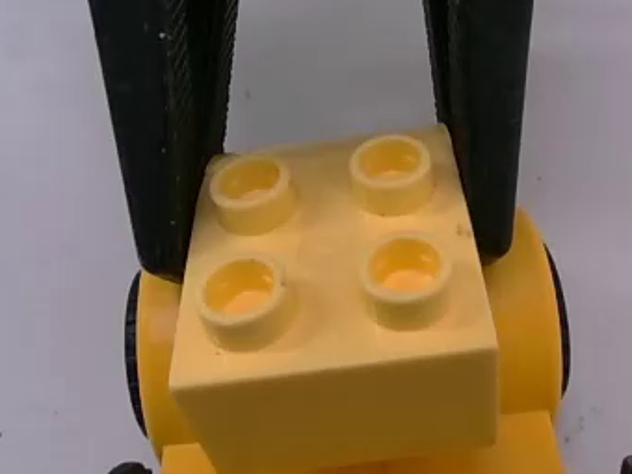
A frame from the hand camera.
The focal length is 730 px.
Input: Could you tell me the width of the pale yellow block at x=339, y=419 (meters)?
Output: Best guess: 0.033 m.
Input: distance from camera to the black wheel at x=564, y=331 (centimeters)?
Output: Roughly 10.5 cm from the viewpoint.
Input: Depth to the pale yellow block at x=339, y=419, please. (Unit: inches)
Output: Around 3.1 in.
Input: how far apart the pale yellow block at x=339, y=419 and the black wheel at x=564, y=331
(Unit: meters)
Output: Estimated: 0.041 m.
